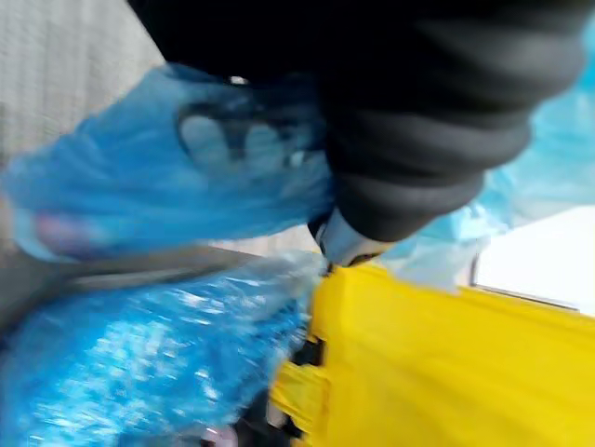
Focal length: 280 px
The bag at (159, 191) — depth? 105 mm from the camera.
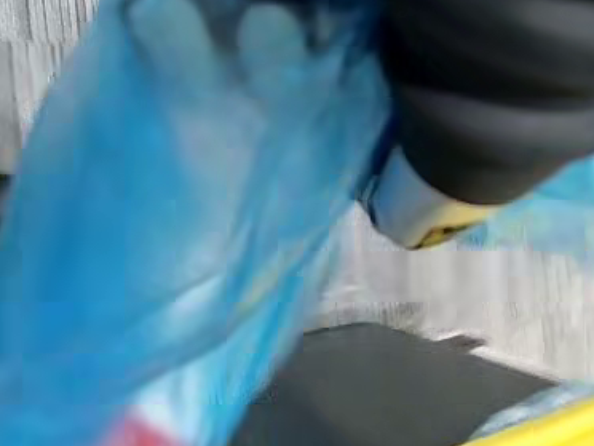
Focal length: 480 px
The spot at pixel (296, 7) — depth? 84 mm from the camera.
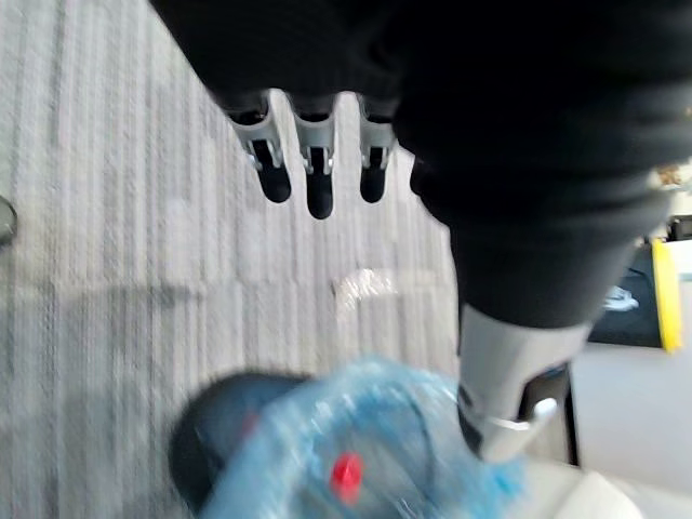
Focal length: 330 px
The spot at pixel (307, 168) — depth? 164 mm from the camera.
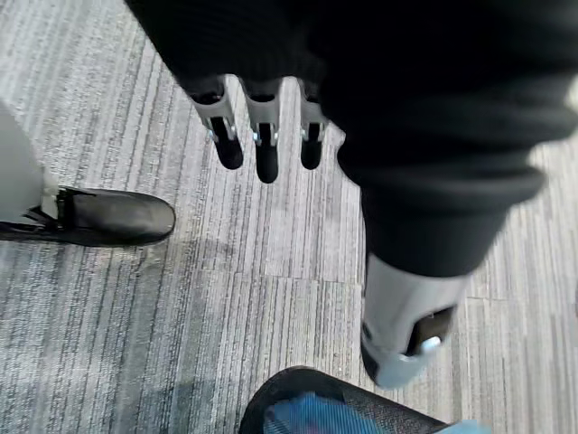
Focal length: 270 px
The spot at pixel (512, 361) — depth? 701 mm from the camera.
